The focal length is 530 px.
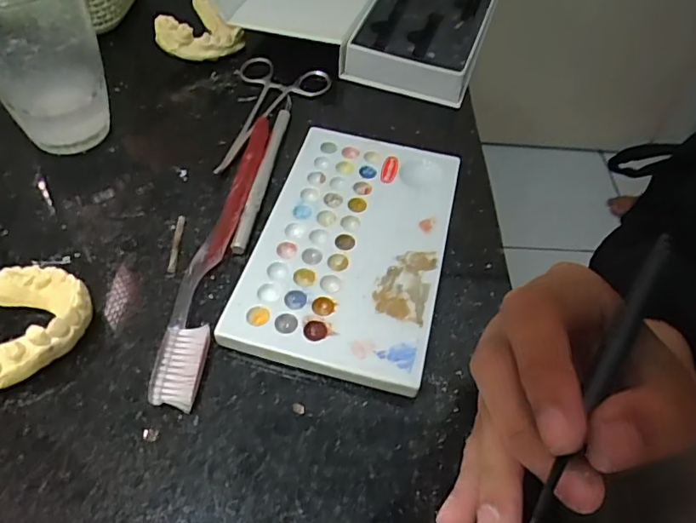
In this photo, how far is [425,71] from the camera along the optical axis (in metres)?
0.355

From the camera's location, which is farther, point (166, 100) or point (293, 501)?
point (166, 100)

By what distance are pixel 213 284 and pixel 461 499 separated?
6.22 inches

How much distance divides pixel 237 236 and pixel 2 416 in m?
0.128

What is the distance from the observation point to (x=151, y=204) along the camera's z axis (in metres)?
0.297

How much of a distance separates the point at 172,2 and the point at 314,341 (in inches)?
14.37

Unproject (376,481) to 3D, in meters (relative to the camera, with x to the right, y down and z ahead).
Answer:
(0.011, 0.088, 0.214)

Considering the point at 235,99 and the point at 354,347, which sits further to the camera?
the point at 235,99

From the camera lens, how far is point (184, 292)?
262 millimetres

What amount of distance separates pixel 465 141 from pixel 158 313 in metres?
0.219

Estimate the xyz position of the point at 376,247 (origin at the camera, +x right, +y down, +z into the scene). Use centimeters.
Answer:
(1.5, -0.7, 27.4)

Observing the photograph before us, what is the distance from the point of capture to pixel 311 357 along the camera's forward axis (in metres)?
0.235

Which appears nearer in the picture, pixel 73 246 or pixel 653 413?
pixel 653 413

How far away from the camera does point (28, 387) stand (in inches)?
8.96

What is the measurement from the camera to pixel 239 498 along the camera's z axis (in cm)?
20.7

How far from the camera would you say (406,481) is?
0.702 ft

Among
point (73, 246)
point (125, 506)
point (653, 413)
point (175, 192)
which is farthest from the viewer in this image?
point (175, 192)

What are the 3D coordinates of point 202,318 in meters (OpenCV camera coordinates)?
(-0.070, 0.027, 0.255)

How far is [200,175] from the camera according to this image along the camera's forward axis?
312mm

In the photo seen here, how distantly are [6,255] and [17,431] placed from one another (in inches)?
3.79

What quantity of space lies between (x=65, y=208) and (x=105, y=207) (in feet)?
0.067

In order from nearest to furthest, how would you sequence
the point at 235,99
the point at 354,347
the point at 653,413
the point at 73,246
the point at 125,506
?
the point at 653,413
the point at 125,506
the point at 354,347
the point at 73,246
the point at 235,99

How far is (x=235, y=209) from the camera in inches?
11.34
